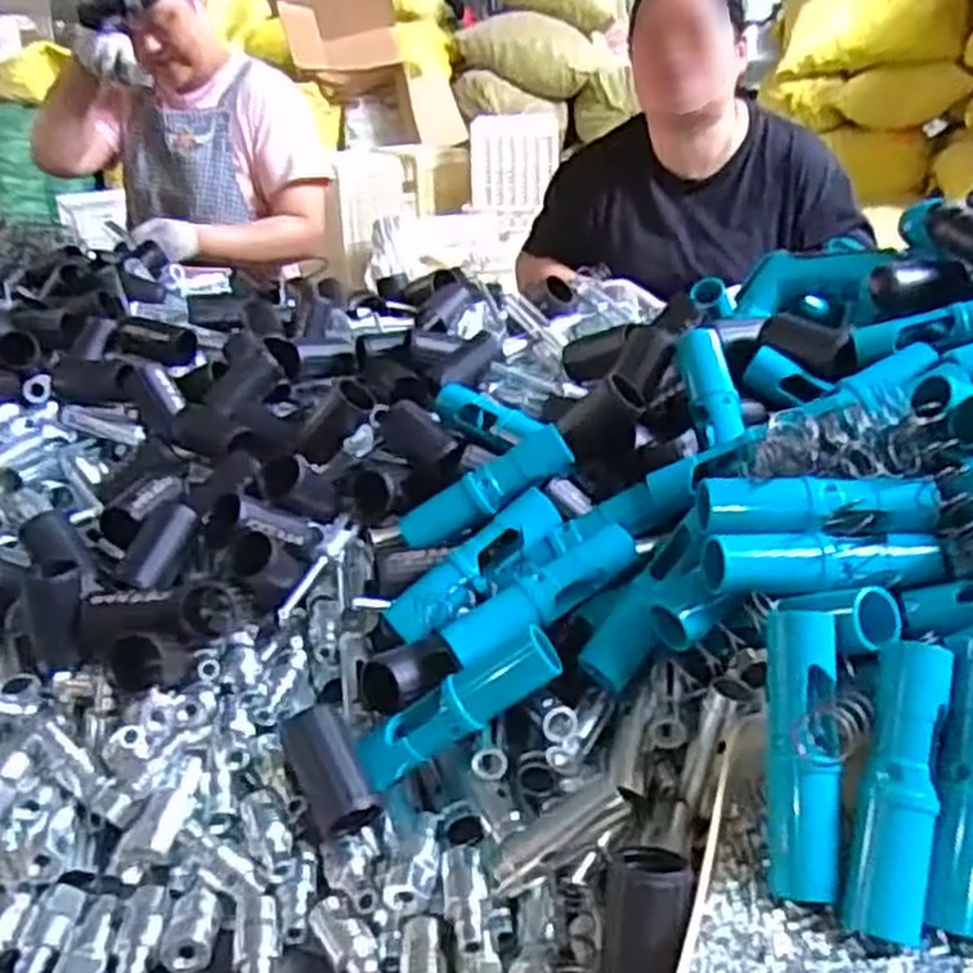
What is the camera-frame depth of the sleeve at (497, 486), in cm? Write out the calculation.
Edge pixels: (403, 541), (567, 443)
Real span across the view ≈ 12.4 cm
Apparent span = √((567 - 403)² + (541 - 443)²) = 191 px
Focal length ≈ 940 px
Depth = focal length · real span / apparent span = 940 · 12.4 / 191 = 61.0 cm
